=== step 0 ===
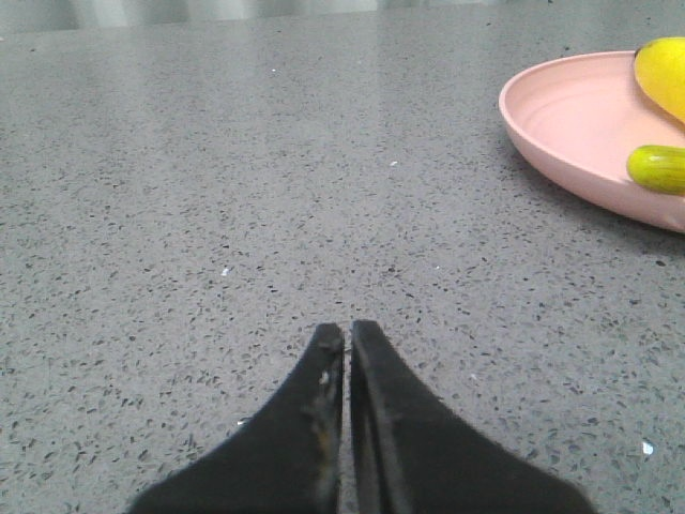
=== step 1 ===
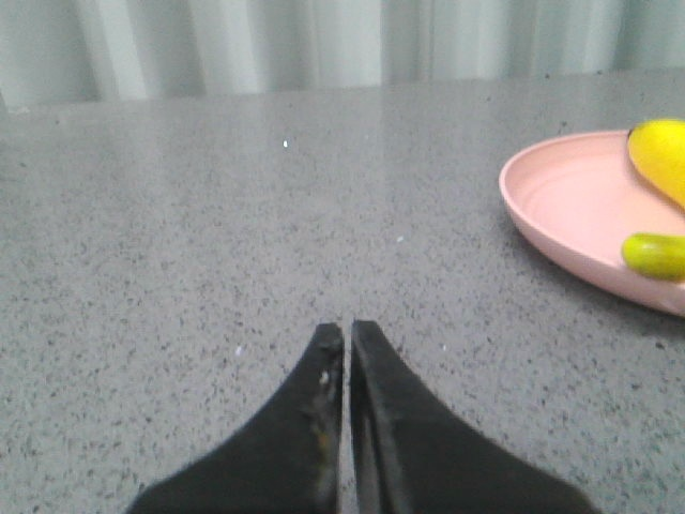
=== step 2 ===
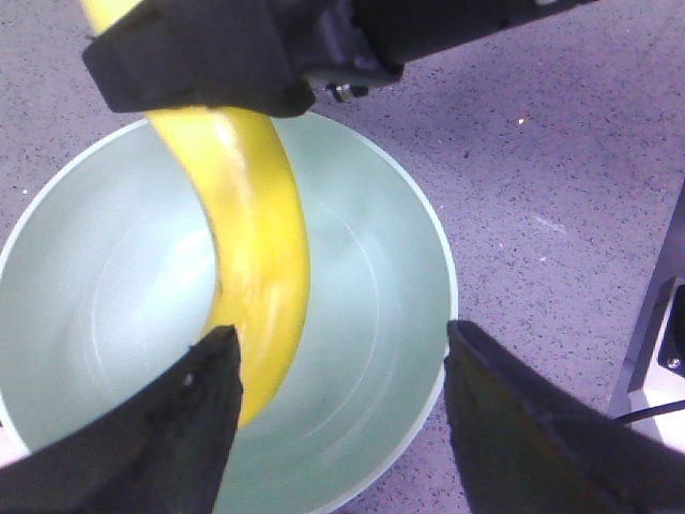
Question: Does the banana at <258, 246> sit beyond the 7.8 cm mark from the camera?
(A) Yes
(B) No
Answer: A

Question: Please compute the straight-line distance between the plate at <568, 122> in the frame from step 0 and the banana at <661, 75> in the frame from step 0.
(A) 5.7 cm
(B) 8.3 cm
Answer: A

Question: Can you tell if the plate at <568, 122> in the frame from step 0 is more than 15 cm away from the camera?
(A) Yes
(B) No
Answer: A

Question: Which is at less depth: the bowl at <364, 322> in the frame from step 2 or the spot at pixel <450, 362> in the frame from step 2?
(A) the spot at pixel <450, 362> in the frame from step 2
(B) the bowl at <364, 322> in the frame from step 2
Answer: A

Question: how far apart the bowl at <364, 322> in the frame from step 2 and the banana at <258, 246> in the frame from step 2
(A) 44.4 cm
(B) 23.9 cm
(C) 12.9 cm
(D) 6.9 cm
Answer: C

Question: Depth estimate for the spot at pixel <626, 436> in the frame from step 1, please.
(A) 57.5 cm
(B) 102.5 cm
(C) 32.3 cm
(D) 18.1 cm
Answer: D

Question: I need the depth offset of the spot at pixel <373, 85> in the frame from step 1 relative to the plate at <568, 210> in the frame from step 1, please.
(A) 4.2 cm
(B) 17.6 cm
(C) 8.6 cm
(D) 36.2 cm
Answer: D

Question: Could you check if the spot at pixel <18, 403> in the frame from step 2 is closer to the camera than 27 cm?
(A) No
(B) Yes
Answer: B

